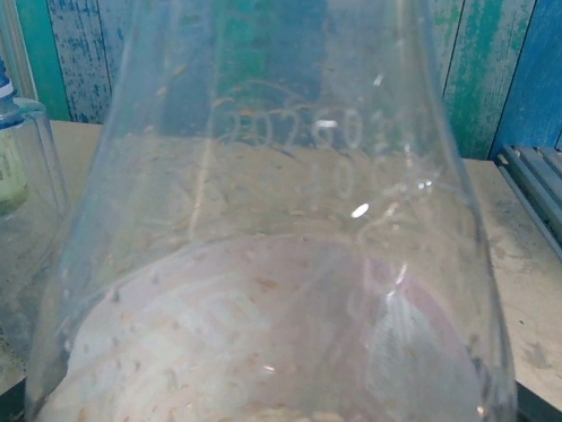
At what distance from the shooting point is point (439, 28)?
1.828 ft

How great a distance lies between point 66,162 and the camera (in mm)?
517

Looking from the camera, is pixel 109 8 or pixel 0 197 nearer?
pixel 0 197

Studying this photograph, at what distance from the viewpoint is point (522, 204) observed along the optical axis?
484 mm

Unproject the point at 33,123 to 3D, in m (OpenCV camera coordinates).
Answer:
(-0.121, -0.042, 0.208)

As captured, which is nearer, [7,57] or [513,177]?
[513,177]

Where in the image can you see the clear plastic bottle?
(270, 213)

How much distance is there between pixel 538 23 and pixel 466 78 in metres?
0.10

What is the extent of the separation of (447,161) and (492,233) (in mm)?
150

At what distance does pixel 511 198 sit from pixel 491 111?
169 mm

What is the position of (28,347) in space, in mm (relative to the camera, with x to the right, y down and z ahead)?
(-156, 84, 265)

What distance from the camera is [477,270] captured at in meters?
0.37

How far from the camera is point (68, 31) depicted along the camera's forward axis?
630 mm

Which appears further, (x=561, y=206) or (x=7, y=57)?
(x=7, y=57)

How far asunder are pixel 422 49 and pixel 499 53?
99mm

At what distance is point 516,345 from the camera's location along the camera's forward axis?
1.008 ft

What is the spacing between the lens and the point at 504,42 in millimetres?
556

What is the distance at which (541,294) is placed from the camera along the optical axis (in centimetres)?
35.4
